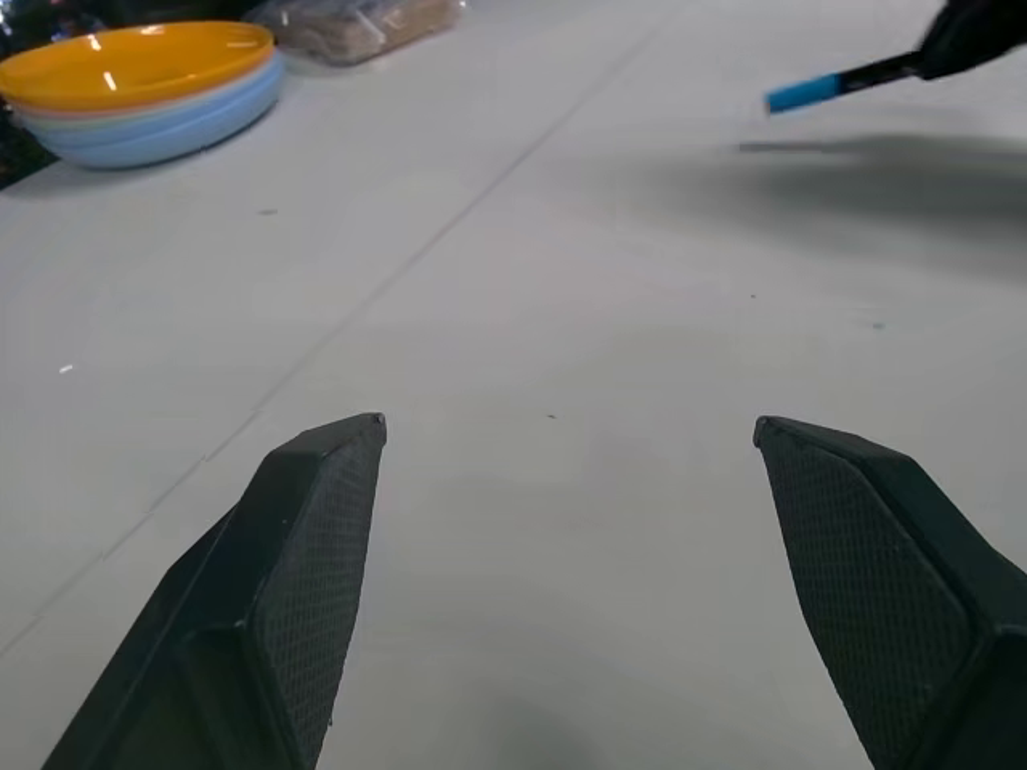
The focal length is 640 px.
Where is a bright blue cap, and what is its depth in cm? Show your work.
Pixel: (822, 89)
Edge pixels: (768, 104), (840, 84)
Apparent span = √((840 − 768)² + (104 − 84)²) = 75 px
True span ≈ 3.4 cm
Distance from the camera = focal length × true span ÷ apparent span = 640 × 3.4 ÷ 75 = 29.0 cm
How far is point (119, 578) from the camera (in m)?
0.203
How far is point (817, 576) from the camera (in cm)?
8.4
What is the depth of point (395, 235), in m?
0.330
